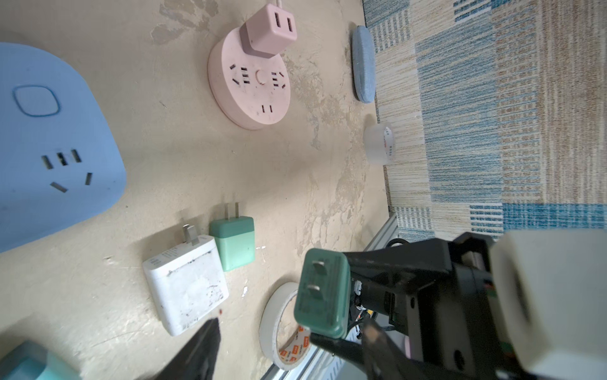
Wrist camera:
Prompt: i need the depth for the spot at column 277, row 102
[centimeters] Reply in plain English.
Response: The camera is separated from the spot at column 277, row 102 by 26.2 centimeters.

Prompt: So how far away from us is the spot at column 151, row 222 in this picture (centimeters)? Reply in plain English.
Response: The spot at column 151, row 222 sits 18.4 centimeters from the camera.

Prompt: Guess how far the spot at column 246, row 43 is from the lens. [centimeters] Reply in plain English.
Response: The distance between the lens and the spot at column 246, row 43 is 22.2 centimeters.

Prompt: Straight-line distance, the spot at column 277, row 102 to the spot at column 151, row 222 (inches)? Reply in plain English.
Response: From the spot at column 277, row 102 to the spot at column 151, row 222 it is 7.1 inches.

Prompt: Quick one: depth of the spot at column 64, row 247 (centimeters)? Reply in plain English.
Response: The camera sees the spot at column 64, row 247 at a depth of 14.6 centimeters.

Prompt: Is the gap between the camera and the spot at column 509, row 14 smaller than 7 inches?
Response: No

